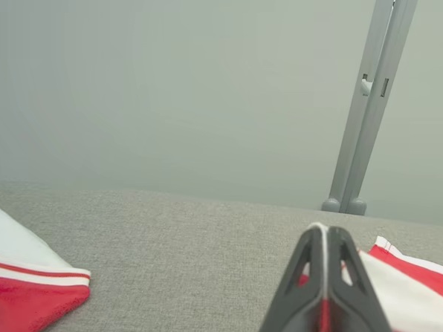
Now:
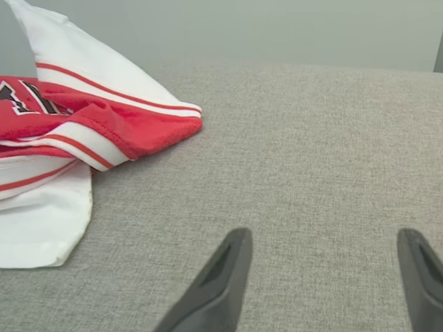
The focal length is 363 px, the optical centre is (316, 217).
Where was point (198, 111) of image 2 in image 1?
[86, 277]
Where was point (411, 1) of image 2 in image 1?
[310, 134]
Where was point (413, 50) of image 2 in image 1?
[312, 173]
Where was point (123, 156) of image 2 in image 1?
out of view
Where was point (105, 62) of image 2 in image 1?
out of view
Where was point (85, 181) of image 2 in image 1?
out of view
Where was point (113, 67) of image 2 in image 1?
out of view
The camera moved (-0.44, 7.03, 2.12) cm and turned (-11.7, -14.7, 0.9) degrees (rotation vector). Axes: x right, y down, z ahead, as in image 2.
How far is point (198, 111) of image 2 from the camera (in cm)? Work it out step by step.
Same point in image 1: (86, 277)
Lens distortion: small
Without the rotation = (86, 277) rotated by (11.7, 14.7, -0.9) degrees = (203, 202)
Disparity in y = 202 - 111 = 91 px
Pixels from centre = 202 - 217 = -15 px
Depth = (focal length * move down - pixels from centre * move ahead) / disparity = (363 * 7.03 - (-15) * 2.12) / 91 = (2551.89 - (-31.8)) / 91 = 2583.69 / 91 = 28.4 cm
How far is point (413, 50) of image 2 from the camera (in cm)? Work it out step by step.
Same point in image 1: (312, 173)
Lens distortion: small
Without the rotation = (312, 173) rotated by (11.7, 14.7, -0.9) degrees = (408, 91)
Disparity in y = 91 - 50 = 41 px
Pixels from centre = 91 - 217 = -126 px
Depth = (focal length * move down - pixels from centre * move ahead) / disparity = (363 * 7.03 - (-126) * 2.12) / 41 = (2551.89 - (-267.12)) / 41 = 2819.01 / 41 = 68.8 cm
